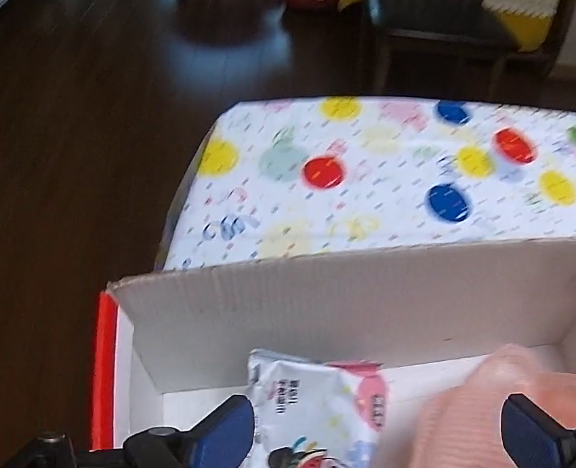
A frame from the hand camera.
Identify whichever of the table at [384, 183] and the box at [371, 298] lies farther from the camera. It's the table.
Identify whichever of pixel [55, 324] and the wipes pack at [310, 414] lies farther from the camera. It's pixel [55, 324].
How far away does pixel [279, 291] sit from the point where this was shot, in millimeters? Pixel [279, 291] sits about 244 mm away.
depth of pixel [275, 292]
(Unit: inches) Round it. I'd say 10 in.
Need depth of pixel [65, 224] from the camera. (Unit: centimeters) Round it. 138 cm from the camera.
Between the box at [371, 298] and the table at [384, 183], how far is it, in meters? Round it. Estimated: 0.19 m.
